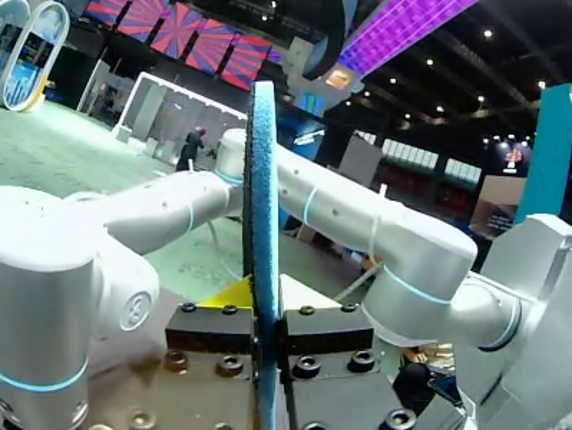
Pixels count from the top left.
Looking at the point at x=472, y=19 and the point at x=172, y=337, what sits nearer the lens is the point at x=172, y=337.
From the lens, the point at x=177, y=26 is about five hundred ninety-four centimetres away.
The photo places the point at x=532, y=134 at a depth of five hundred forty-eight centimetres.
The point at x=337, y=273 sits five hundred two centimetres from the camera.
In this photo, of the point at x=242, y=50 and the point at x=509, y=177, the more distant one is the point at x=242, y=50.
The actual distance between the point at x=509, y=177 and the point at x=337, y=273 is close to four hundred fifty centimetres.
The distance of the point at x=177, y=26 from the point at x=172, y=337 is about seven hundred eighty-four centimetres.
